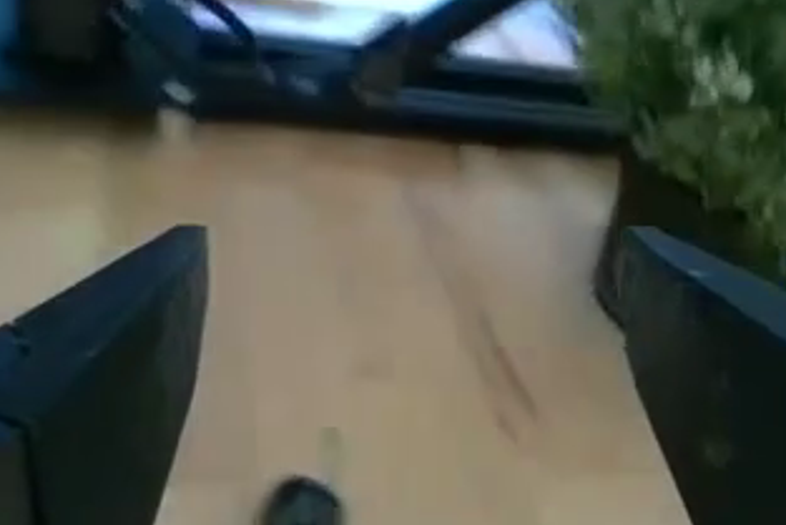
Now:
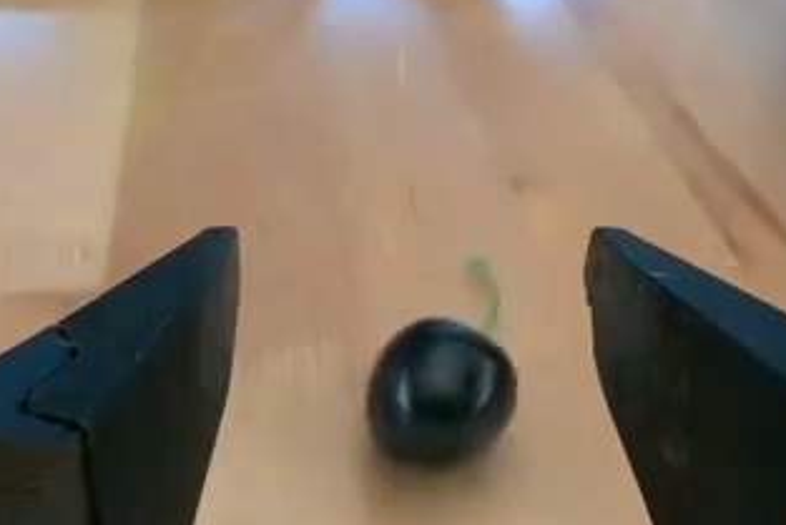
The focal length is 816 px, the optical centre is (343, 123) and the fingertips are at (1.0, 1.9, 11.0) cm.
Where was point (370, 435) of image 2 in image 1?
out of view
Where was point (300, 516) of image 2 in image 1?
out of view
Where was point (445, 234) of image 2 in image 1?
[311, 407]
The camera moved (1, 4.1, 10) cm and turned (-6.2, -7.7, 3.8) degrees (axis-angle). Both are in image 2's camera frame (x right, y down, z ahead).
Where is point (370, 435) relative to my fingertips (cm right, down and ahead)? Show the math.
Match in image 1: out of view, so can't triangulate
Estimated depth ~ 14.3 cm
Right of the camera = (x - centre x) * depth / focal length = (370 - 343) * 14.3 / 816 = 0.5 cm
Down from the camera = (y - centre y) * depth / focal length = (435 - 123) * 14.3 / 816 = 5.5 cm
From the fingertips = (right, down, depth) - fingertips = (0.5, 5.5, 14.3) - (1.0, 1.9, 11.0) = (-0.5, 3.6, 3.3) cm
Is that point where the fingertips would close? no
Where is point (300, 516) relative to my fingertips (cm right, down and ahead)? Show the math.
Match in image 1: out of view, so can't triangulate
Estimated depth ~ 13.0 cm
Right of the camera = (x - centre x) * depth / focal length = (300 - 343) * 13.0 / 816 = -0.7 cm
Down from the camera = (y - centre y) * depth / focal length = (516 - 123) * 13.0 / 816 = 6.3 cm
From the fingertips = (right, down, depth) - fingertips = (-0.7, 6.3, 13.0) - (1.0, 1.9, 11.0) = (-1.7, 4.4, 2.0) cm
Is that point where the fingertips would close? no
